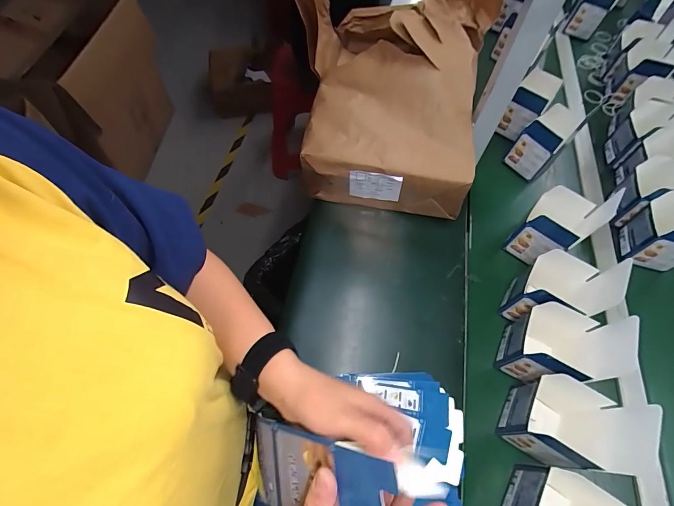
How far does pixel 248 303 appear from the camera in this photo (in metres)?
0.351

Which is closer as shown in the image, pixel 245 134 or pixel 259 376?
pixel 259 376

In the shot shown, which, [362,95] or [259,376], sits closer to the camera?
[259,376]

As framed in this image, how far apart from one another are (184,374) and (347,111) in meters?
0.597

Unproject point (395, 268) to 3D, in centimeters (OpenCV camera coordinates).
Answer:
(11.2, 2.9, 66.6)

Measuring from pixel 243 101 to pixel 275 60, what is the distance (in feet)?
0.972

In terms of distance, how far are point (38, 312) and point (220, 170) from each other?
159.0cm

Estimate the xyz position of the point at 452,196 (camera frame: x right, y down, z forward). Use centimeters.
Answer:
(20.9, -10.1, 63.1)

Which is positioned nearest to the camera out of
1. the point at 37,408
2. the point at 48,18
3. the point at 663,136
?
the point at 37,408

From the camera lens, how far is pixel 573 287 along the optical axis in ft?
1.845

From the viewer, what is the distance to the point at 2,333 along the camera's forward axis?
0.161 meters

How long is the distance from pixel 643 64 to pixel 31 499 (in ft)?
3.724

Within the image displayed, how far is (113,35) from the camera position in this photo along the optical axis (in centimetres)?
139.9

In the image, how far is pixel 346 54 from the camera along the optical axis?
917mm

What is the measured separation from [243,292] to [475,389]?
436 mm

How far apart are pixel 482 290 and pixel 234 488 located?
0.498m

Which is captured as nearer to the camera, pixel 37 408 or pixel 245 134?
pixel 37 408

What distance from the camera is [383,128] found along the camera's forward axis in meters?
0.654

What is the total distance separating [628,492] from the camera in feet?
1.303

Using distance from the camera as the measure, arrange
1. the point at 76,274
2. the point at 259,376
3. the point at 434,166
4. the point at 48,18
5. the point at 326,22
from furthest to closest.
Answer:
the point at 48,18 > the point at 326,22 > the point at 434,166 > the point at 259,376 > the point at 76,274

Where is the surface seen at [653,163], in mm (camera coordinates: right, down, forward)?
(576, -163, 637)

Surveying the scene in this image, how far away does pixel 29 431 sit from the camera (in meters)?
0.159

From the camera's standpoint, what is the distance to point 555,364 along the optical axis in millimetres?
465
